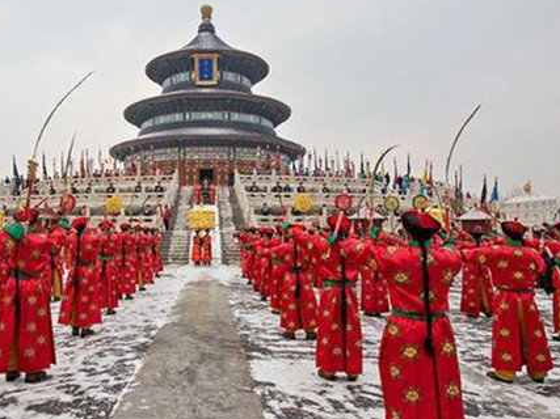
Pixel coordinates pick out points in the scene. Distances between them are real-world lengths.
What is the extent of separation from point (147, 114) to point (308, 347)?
45521mm

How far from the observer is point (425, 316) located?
3952 mm

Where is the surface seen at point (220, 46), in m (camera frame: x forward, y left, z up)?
(50.22, 6.81, 18.43)

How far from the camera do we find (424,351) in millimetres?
3896

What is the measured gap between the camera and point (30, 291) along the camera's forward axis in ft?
17.8

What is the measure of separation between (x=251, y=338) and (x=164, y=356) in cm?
214

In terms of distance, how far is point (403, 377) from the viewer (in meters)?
3.89

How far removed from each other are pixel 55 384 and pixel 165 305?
5976 mm

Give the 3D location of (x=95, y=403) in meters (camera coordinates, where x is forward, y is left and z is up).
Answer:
(4.50, 1.91, -2.00)

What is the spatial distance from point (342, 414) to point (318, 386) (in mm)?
853

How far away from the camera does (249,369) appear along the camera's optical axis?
19.8 feet

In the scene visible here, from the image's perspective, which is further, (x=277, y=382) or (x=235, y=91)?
(x=235, y=91)

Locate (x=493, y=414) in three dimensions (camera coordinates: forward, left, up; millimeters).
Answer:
(5220, -2193, -2146)

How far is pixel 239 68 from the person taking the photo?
51702mm

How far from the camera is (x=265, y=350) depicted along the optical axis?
729cm

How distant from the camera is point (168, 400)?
15.0 ft

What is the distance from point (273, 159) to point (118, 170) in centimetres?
1526

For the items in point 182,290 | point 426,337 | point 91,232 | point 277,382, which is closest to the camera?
point 426,337

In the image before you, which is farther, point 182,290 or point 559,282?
point 182,290

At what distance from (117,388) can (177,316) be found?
4616 mm

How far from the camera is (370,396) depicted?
5.49 meters

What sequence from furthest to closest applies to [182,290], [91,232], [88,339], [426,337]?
[182,290] → [91,232] → [88,339] → [426,337]

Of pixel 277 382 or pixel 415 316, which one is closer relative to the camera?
pixel 415 316
